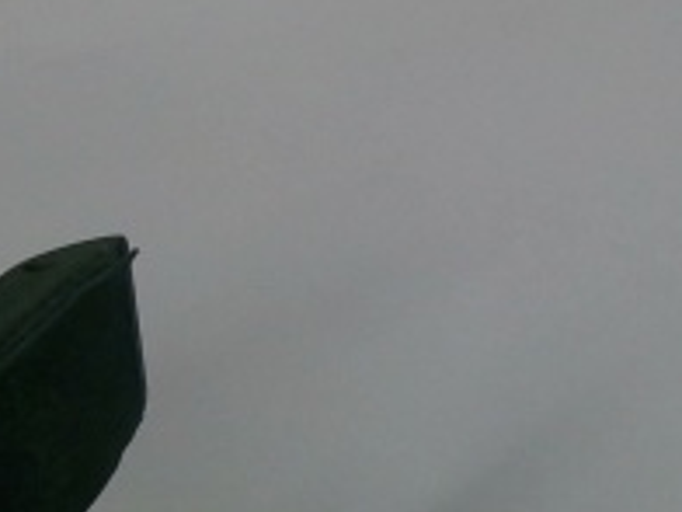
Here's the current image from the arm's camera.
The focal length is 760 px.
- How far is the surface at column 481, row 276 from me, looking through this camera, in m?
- 0.205 m.
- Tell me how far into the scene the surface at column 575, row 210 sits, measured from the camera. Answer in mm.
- 223 mm.
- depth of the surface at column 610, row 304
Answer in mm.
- 196 mm.
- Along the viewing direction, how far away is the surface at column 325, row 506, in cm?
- 16.1 cm.
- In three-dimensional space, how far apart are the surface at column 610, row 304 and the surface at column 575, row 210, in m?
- 0.038 m.
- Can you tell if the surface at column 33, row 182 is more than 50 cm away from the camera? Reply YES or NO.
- NO.
